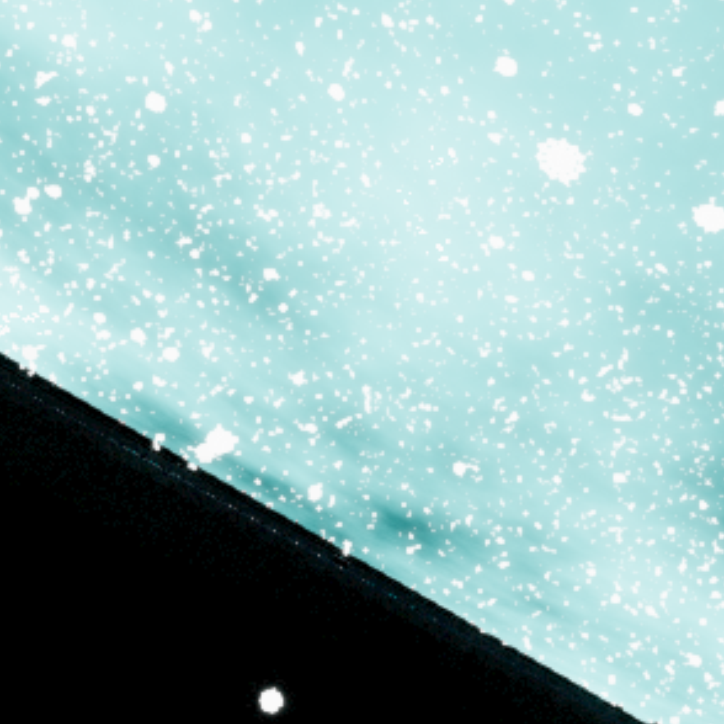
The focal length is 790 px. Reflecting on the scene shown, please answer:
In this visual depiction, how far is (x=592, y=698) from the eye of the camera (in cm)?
665

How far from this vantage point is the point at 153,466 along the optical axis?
21.5ft

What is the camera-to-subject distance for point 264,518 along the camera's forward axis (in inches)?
261

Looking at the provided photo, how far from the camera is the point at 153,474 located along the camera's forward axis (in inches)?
257

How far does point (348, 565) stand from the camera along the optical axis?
261 inches

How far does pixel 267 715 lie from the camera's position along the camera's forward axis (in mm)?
6031
